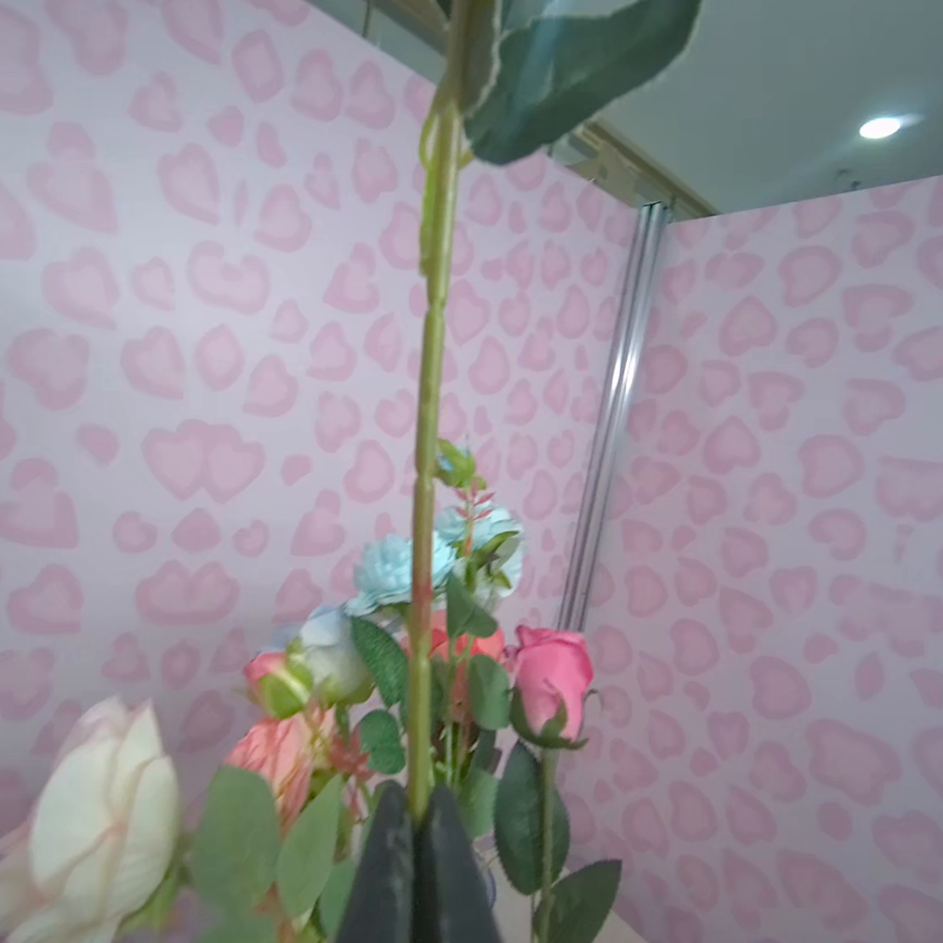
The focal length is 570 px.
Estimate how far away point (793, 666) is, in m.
0.699
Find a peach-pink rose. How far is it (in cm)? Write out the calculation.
Pixel: (550, 657)
Edges: (515, 678), (590, 688)
Apparent size = √((590 − 515)² + (688 − 678)²) = 76 px
True size ≈ 4.0 cm
Depth = focal length × true size ÷ apparent size = 570 × 4.0 ÷ 76 = 30.0 cm
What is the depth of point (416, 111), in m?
0.659
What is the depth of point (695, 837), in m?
0.770
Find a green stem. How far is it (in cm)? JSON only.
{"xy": [550, 757], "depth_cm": 30.3}
